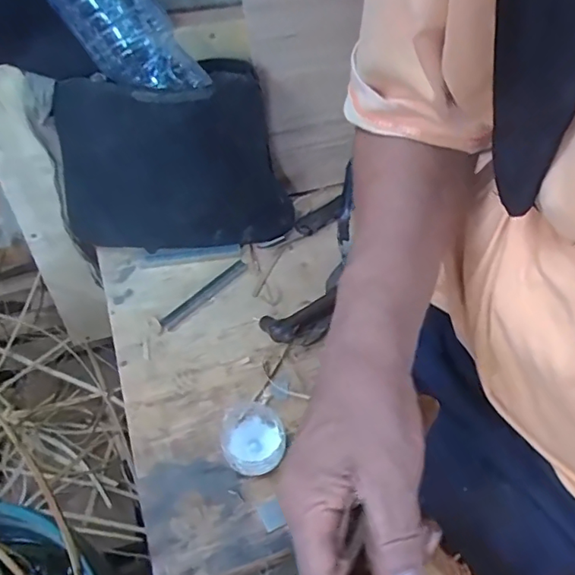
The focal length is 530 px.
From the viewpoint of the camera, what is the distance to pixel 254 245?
1.975 ft

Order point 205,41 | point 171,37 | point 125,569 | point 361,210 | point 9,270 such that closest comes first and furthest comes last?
point 361,210
point 171,37
point 205,41
point 125,569
point 9,270

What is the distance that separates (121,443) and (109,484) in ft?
0.210

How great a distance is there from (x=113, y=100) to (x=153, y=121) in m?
0.045

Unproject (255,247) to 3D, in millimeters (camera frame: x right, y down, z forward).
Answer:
(-36, -46, 604)

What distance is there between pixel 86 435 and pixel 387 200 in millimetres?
652

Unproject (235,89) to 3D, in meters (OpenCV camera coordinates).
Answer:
(-0.048, -0.180, 0.480)

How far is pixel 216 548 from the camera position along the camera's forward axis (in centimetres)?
43.3

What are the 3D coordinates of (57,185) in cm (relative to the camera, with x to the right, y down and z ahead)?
(-25.3, -11.2, 58.1)

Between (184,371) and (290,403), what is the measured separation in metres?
0.110

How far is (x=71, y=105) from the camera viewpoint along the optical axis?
0.498 meters

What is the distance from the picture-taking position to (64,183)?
583 millimetres

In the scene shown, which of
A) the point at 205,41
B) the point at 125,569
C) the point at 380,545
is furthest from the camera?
the point at 125,569

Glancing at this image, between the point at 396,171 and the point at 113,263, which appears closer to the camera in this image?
the point at 396,171

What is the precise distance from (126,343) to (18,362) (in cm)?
46.5

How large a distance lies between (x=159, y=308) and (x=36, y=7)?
304 mm

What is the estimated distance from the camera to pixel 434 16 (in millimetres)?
235

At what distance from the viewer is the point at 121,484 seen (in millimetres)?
739

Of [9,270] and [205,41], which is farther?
[9,270]

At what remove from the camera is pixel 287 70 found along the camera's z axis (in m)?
0.580

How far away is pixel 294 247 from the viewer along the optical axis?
0.610 meters

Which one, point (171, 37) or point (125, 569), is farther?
point (125, 569)

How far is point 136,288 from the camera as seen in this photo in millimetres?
578
